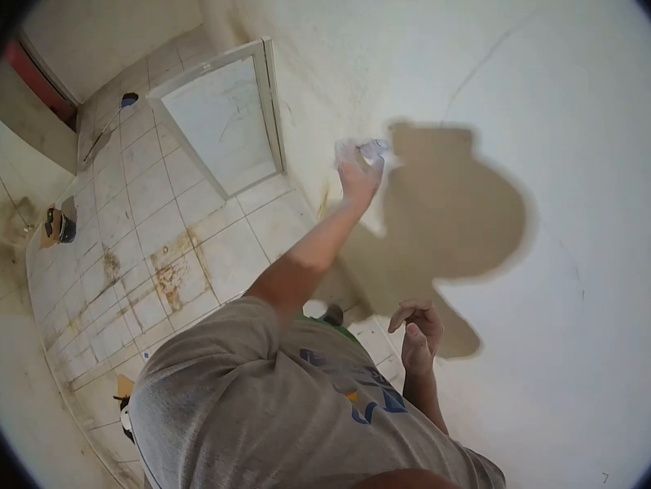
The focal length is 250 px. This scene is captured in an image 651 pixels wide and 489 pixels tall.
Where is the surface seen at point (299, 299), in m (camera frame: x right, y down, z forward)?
(-0.045, 0.094, 0.425)

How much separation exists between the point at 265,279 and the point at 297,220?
107.3 cm

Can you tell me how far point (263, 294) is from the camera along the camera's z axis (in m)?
0.402

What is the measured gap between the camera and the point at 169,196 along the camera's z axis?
1414 mm

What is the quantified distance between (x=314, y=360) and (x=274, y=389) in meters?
0.168

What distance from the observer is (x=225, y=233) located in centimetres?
140.6

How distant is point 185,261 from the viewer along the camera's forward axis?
4.419ft

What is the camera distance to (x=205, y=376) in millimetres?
174

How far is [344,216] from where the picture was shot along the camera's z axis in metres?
0.454

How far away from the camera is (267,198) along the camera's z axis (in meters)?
1.473

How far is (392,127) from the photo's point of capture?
39.6 cm

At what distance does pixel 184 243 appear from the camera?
1.361 metres

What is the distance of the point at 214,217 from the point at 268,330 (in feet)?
4.214

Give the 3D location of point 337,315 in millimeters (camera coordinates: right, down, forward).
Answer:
(67, 390, 1343)

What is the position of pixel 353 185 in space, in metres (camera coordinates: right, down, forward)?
(0.050, -0.107, 0.445)
